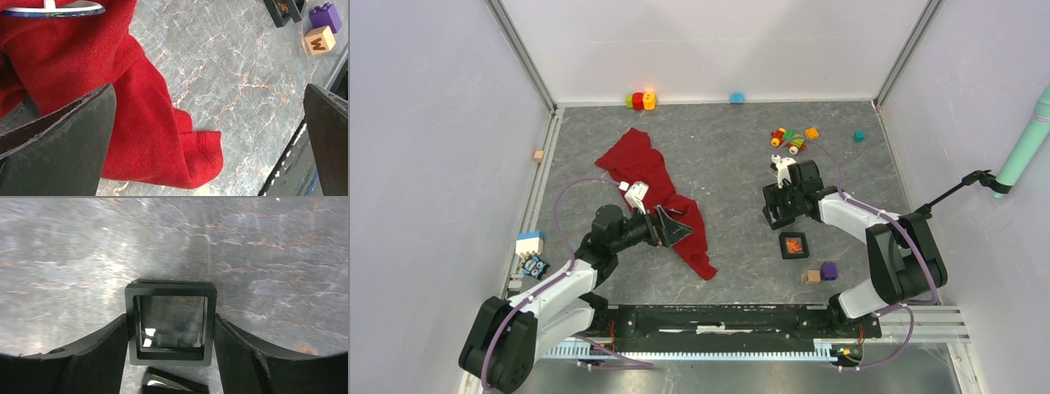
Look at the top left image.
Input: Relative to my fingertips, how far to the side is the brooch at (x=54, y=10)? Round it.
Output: 6 cm left
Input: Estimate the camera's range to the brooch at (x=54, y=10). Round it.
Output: 12 cm
